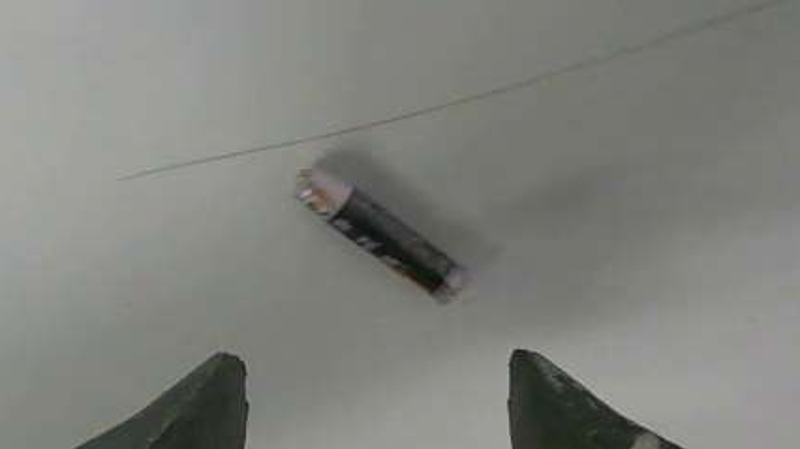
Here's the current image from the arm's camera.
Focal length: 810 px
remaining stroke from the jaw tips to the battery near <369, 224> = 4 centimetres
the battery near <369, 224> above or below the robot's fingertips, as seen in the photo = above
